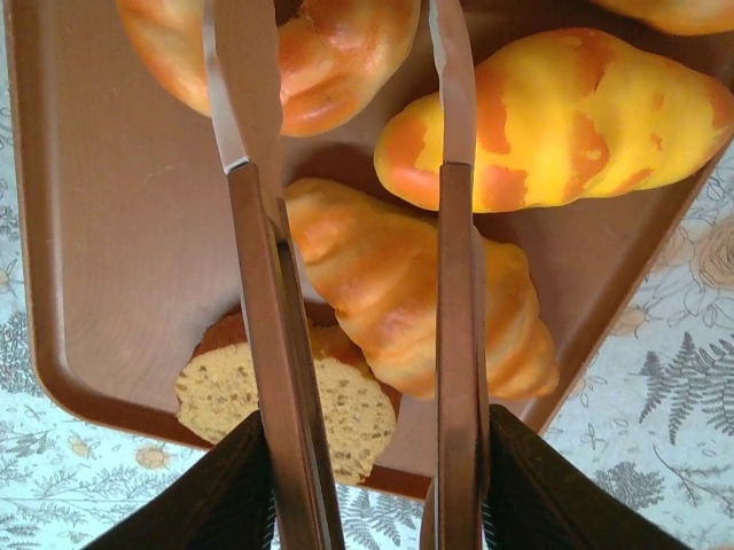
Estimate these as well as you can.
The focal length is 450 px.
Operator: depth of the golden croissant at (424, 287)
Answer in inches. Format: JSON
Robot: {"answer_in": 6.6}
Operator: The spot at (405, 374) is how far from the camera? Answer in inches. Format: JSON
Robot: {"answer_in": 7.2}
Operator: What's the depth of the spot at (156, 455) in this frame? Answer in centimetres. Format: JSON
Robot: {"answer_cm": 27.6}
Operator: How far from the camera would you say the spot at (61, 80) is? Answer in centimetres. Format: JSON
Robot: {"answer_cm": 17.6}
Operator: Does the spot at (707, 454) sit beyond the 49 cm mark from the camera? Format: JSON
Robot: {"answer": false}
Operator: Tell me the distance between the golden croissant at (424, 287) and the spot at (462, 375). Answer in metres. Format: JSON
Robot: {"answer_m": 0.089}
